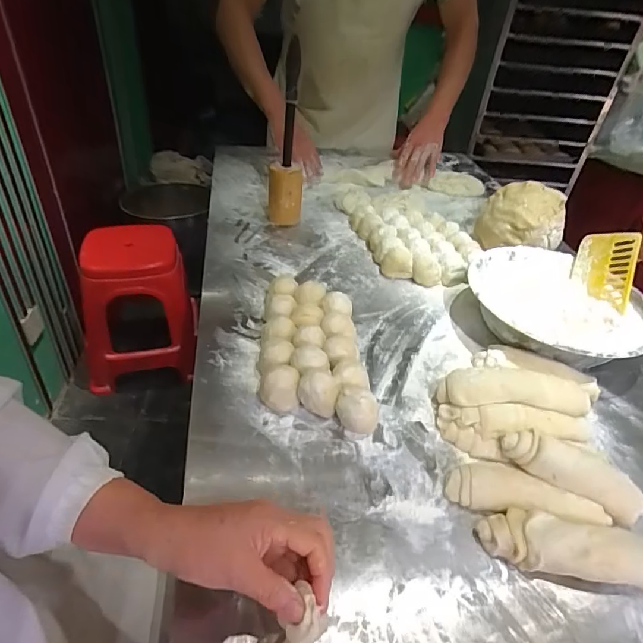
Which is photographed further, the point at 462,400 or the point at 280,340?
the point at 280,340

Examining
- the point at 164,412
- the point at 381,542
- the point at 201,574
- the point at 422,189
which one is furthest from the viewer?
the point at 164,412

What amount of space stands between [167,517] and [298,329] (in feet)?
1.138

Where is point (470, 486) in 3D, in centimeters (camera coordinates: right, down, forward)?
(16.1, 17.8, 48.2)

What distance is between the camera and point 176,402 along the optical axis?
147.2 centimetres

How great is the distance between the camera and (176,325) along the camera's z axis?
1.560 m

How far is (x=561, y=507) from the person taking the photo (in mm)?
468

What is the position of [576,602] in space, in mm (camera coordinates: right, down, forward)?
(245, 270, 428)

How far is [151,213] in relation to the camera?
2.211m

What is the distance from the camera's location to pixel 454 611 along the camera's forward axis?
1.347ft

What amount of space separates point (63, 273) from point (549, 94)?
6.035 feet

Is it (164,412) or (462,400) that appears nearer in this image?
(462,400)

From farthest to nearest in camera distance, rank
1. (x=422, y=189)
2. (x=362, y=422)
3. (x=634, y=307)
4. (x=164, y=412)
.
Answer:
(x=164, y=412) → (x=422, y=189) → (x=634, y=307) → (x=362, y=422)

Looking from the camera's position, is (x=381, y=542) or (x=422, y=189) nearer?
(x=381, y=542)

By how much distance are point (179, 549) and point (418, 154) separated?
3.447 feet

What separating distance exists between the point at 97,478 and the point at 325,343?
33.0cm

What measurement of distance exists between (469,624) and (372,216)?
0.714 meters

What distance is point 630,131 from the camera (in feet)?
5.392

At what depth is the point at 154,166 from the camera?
2.123 metres

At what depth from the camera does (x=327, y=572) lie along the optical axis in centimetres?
33.6

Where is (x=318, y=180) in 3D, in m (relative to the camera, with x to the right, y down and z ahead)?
(-0.008, -0.363, 1.146)

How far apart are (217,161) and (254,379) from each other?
0.752 metres

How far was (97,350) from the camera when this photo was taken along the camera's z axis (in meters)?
1.466
